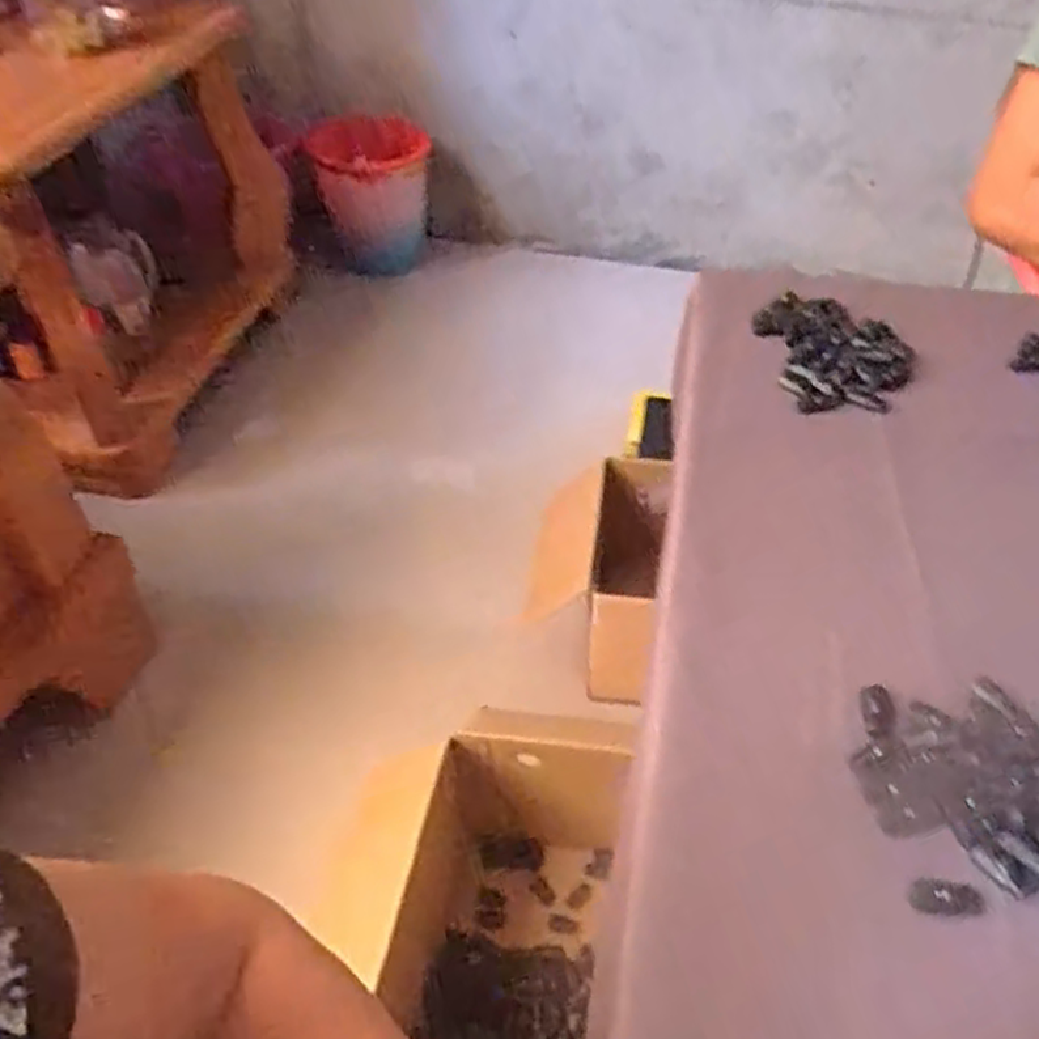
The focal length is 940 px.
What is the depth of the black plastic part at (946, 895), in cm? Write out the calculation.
Endpoints: (907, 892), (986, 905)
True span ≈ 3.6 cm
Apparent span = √((986 - 907)² + (905 - 892)²) = 80 px
Distance = focal length × true span / apparent span = 940 × 3.6 / 80 = 42.3 cm
